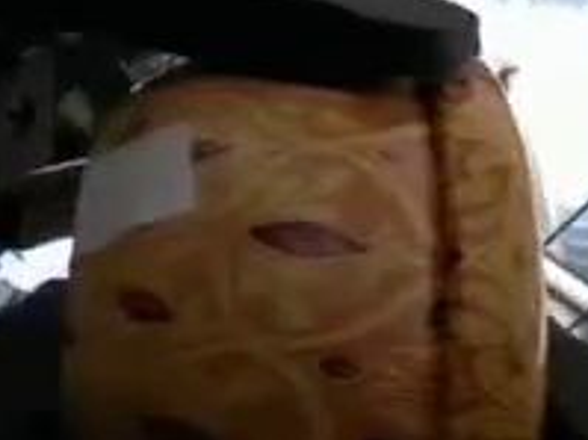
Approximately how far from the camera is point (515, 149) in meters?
0.083

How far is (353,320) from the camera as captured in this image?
7.6 cm

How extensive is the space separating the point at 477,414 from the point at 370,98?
1.11 inches

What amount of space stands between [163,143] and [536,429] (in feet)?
0.122

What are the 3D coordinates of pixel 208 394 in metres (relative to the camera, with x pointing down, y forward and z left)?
(0.013, 0.076, 0.007)

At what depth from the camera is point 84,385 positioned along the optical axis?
0.256 feet

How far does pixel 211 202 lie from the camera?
7.8 centimetres

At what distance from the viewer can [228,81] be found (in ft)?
0.293

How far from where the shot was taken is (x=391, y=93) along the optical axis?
8.8cm

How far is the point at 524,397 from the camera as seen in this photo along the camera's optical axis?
7.6 centimetres

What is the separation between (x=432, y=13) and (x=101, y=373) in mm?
44

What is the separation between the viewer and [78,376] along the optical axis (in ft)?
0.257

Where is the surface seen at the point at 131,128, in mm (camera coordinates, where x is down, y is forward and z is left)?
(-8, 87, 15)

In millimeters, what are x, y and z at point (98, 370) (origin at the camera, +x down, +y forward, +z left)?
(12, 77, 16)

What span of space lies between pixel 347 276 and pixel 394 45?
23mm

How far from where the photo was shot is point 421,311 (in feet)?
0.253
